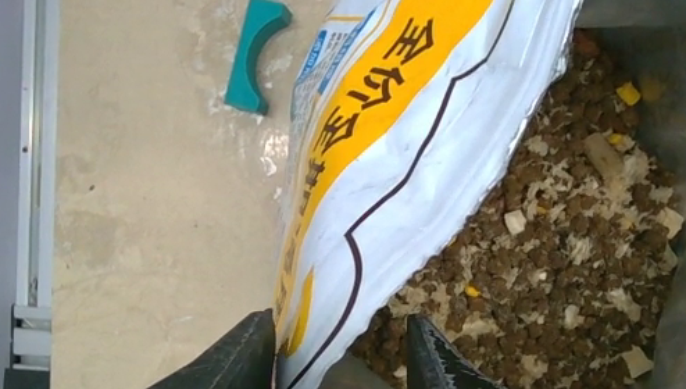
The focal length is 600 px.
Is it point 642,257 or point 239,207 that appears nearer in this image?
point 642,257

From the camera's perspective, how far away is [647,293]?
0.823ft

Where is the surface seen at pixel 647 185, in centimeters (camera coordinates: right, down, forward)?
(13.1, -0.4, 25.1)

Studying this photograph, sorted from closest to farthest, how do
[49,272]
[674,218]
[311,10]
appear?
[674,218]
[311,10]
[49,272]

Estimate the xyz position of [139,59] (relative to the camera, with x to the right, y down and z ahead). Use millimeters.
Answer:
(-149, -99, 452)

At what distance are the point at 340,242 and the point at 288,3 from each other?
0.35 m

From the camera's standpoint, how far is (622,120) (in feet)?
0.83

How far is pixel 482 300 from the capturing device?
262 millimetres

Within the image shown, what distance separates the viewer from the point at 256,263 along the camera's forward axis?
43.9cm

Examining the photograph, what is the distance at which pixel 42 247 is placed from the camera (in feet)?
1.57

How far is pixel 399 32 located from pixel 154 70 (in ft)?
1.17

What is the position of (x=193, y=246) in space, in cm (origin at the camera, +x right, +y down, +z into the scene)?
(-11.0, 3.9, 44.6)

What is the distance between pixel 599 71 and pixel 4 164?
45.0cm

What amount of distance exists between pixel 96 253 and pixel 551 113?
352 mm

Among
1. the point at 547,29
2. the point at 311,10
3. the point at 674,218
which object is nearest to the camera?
the point at 547,29

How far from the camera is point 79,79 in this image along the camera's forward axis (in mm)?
459

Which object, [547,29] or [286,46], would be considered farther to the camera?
[286,46]

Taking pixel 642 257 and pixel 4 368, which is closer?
pixel 642 257

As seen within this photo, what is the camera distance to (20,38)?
49.2 cm

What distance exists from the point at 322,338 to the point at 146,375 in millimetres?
385

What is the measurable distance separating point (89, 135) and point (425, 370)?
41.5 centimetres

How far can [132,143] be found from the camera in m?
0.45

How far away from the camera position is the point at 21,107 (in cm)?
48.4
